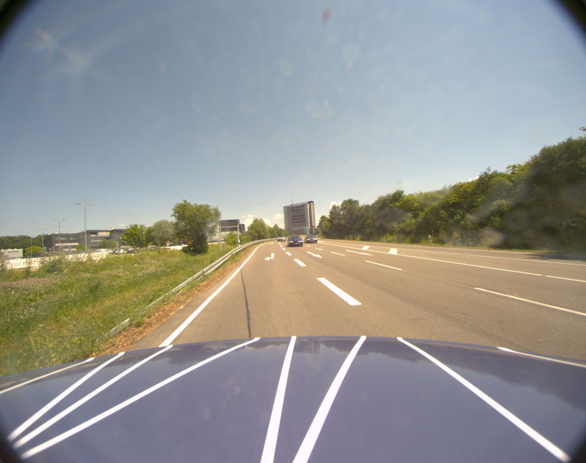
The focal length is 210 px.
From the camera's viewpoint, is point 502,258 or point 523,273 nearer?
point 523,273

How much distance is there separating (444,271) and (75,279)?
19.1 meters

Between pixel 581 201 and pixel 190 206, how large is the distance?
37300 millimetres

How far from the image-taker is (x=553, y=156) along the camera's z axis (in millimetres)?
13995

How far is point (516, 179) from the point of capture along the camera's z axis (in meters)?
17.3

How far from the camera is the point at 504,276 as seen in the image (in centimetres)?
719

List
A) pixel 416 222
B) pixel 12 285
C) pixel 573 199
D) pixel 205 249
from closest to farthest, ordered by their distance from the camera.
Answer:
pixel 12 285
pixel 573 199
pixel 416 222
pixel 205 249

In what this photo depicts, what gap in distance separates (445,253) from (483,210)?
337 inches

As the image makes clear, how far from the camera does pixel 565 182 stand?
572 inches

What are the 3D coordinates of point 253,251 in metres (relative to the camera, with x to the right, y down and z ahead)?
(-4.44, 1.91, 22.40)

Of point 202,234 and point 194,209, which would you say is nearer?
point 194,209

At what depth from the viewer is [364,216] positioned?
1723 inches

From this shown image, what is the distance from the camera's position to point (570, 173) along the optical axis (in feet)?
44.4

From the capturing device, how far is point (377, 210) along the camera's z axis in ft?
117

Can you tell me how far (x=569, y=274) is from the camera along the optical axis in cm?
722

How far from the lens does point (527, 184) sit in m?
16.2

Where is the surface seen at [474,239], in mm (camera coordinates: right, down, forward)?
(16409, 537, 18761)

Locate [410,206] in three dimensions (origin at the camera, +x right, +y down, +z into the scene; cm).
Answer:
(1758, -418, 3108)

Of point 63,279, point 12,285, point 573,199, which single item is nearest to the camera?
point 12,285

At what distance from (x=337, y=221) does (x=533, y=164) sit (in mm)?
44390

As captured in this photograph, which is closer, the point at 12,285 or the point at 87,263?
the point at 12,285

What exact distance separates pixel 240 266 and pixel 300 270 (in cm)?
389

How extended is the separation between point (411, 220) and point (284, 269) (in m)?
23.2
